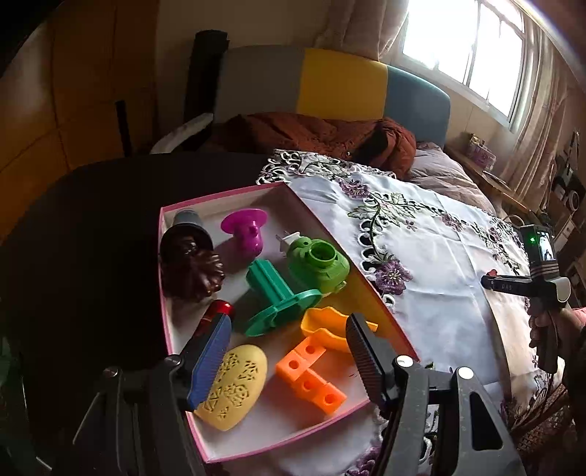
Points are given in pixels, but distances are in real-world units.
Now find how far pixel (285,151) is from pixel (306,245). Round it. Tell me briefly. Answer: ~30 centimetres
Farther one, pixel (256,404) or pixel (285,151)? Tell me briefly. Answer: Pixel (285,151), I'd say.
From where this photo was taken, how far away is pixel (223,134)? Round it. Tell me briefly. Answer: About 74 centimetres from the camera.
What's the distance to pixel (122,359) from the camera position? Round it. Tell me briefly. Answer: Roughly 16 centimetres from the viewpoint.
Is pixel (314,324) in excess of 7.8 centimetres from the lens? Answer: yes
What's the depth of pixel (233,78) in this frame? Round it. Tell me briefly. Answer: 74 centimetres, roughly.
Please tell me the depth of pixel (306,245) as seen from the camera. Round it. Tell me briefly. Answer: Approximately 23 centimetres.
